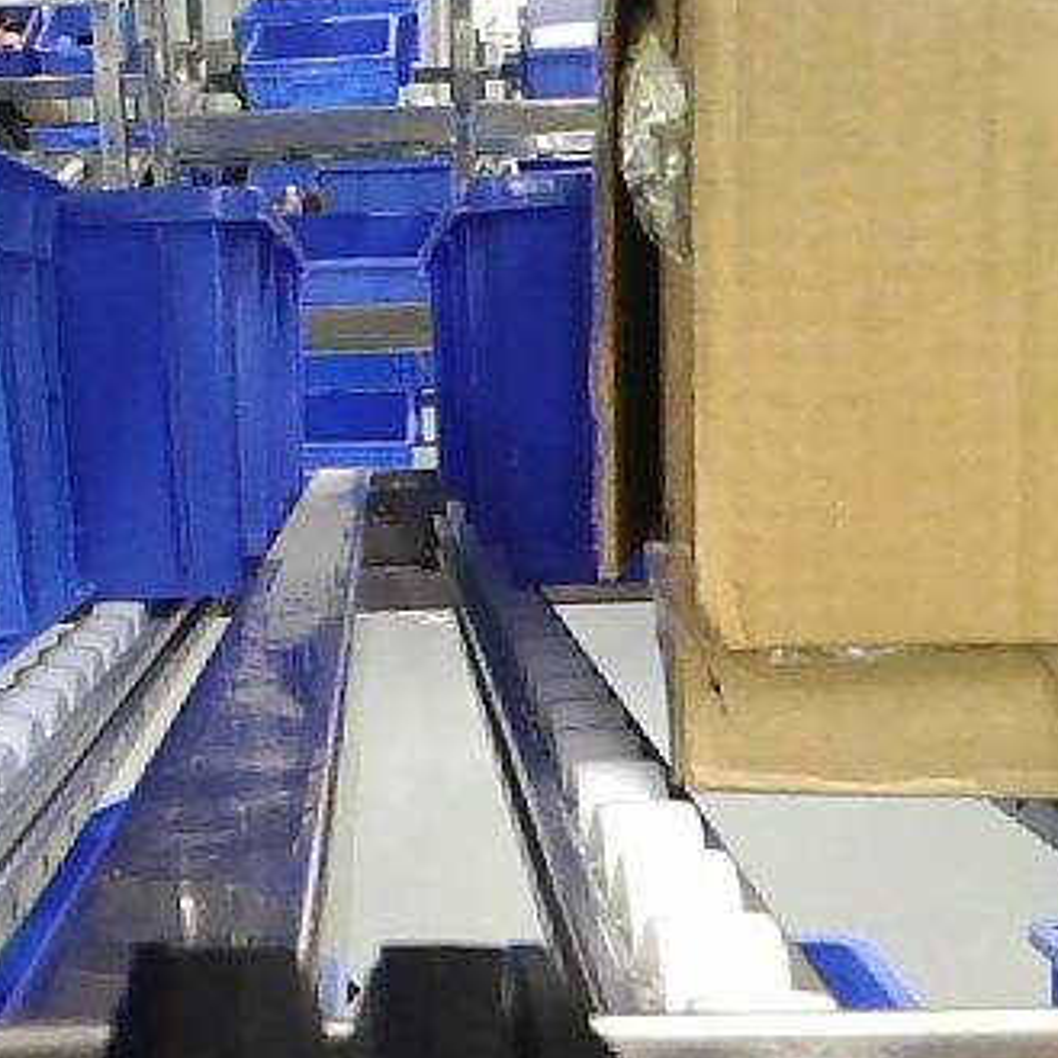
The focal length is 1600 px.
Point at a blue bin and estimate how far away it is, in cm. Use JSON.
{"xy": [178, 278], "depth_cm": 66.5}
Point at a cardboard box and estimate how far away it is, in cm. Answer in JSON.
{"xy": [985, 374], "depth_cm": 34.3}
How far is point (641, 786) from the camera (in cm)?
39.6
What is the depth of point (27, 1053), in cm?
19.1
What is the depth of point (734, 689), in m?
0.37
